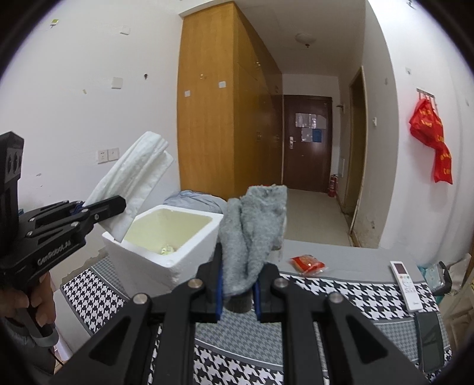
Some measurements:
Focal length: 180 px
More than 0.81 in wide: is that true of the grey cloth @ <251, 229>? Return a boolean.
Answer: True
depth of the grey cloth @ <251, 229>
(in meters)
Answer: Approximately 0.10 m.
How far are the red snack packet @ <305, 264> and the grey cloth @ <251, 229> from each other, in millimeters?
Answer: Approximately 363 mm.
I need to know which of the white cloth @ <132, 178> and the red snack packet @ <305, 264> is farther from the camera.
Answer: The red snack packet.
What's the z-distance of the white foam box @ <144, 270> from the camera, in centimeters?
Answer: Approximately 22 cm.
